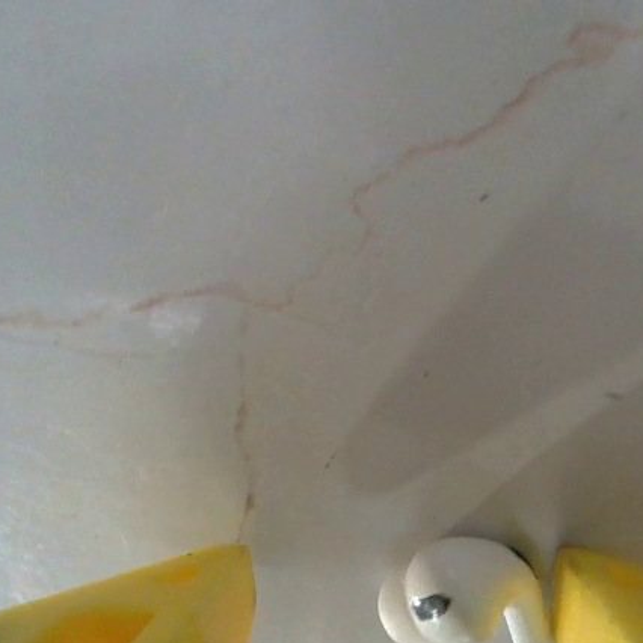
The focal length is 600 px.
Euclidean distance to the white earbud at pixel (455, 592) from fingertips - 1.2 cm.
